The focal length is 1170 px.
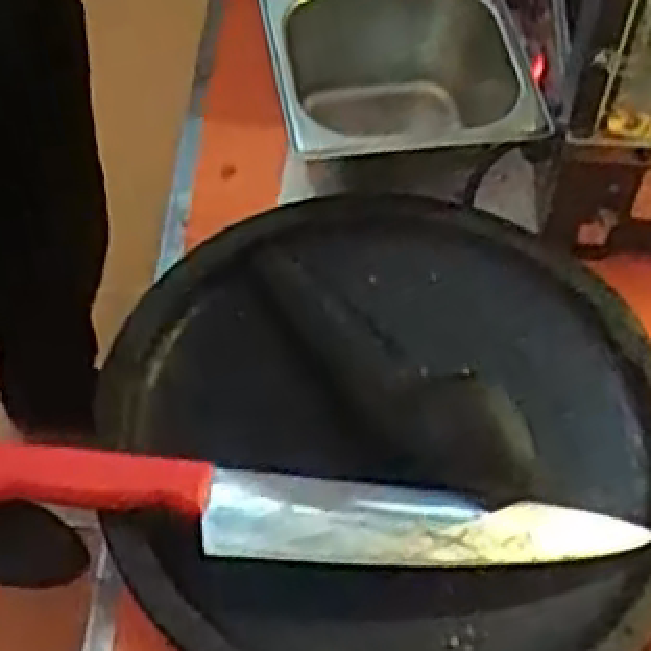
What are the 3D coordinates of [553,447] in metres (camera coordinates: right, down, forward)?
(0.134, 0.071, 0.704)

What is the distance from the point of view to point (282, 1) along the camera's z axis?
858 millimetres

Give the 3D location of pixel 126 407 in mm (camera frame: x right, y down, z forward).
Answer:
(-120, 49, 708)

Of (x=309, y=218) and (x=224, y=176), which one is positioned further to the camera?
(x=224, y=176)

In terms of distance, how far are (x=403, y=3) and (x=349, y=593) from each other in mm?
445

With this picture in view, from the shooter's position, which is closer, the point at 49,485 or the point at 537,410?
the point at 49,485

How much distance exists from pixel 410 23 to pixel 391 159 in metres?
0.157

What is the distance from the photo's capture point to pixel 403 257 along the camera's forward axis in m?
0.772

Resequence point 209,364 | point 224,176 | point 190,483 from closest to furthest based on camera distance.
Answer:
point 190,483 < point 209,364 < point 224,176

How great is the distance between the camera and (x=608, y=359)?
74.5 cm

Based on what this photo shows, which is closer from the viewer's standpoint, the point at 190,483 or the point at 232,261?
the point at 190,483

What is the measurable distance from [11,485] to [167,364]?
0.124 meters

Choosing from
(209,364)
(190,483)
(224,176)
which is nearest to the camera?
(190,483)

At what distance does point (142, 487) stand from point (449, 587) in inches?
6.84

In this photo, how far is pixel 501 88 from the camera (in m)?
0.822

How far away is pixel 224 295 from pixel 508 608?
0.809ft

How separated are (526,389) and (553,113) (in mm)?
188

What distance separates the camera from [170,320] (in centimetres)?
71.7

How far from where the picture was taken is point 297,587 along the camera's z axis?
0.639 meters

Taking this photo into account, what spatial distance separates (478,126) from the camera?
77.9cm

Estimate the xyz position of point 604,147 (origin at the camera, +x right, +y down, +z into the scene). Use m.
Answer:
(0.179, -0.115, 0.753)

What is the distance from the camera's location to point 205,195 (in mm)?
877

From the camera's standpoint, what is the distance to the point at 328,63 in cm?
89.4
